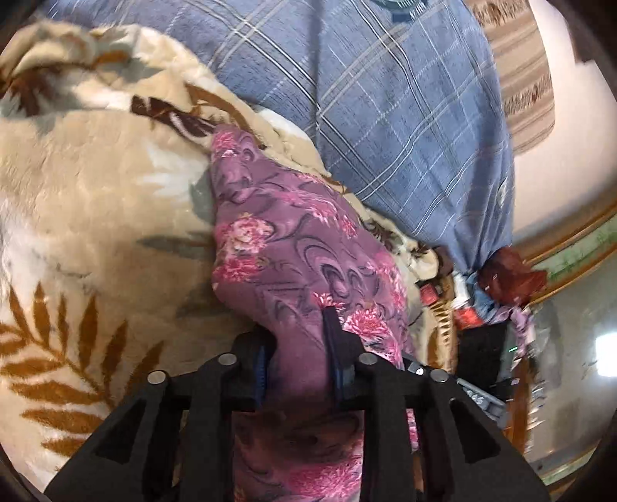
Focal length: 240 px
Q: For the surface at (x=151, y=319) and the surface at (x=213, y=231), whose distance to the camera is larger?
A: The surface at (x=213, y=231)
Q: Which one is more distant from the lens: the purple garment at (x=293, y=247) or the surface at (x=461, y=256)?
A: The surface at (x=461, y=256)
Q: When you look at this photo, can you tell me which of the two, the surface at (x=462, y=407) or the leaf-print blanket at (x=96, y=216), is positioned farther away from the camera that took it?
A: The leaf-print blanket at (x=96, y=216)
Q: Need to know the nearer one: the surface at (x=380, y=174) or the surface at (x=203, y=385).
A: The surface at (x=203, y=385)
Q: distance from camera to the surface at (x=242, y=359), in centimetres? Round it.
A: About 8 centimetres
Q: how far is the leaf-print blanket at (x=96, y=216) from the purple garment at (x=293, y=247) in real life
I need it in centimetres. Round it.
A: About 11 centimetres
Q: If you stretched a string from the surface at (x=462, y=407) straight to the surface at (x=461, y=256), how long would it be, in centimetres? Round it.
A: About 72 centimetres
